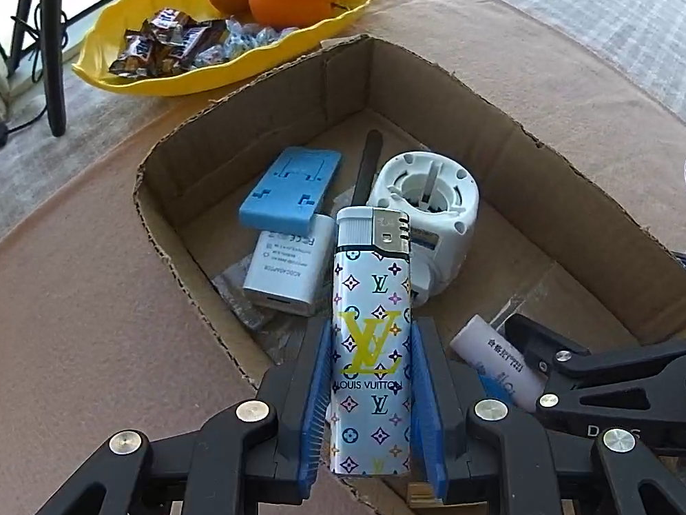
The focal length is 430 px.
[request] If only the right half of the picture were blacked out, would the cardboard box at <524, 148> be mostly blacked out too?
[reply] yes
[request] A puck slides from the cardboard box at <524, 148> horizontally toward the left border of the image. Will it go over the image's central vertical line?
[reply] yes
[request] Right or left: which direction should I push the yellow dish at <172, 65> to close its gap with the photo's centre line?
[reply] right
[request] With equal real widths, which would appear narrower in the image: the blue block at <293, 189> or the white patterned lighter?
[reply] the blue block
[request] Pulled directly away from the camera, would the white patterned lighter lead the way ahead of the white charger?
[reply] no
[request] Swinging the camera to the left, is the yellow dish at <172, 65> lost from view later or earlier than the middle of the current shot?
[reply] later
